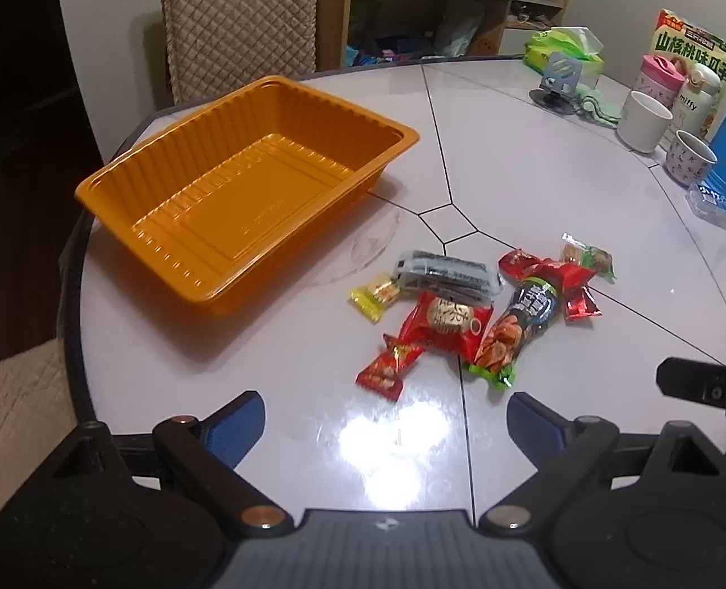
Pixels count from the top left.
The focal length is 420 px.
Query: Q: distance between the table at [538, 176] and point [279, 389]?
Result: 40.4 cm.
Query: Give me the range from the camera to the table at [538, 176].
Result: 48.6 cm.
Query: How far does the camera sit from point [153, 67]?
Result: 111.1 cm.
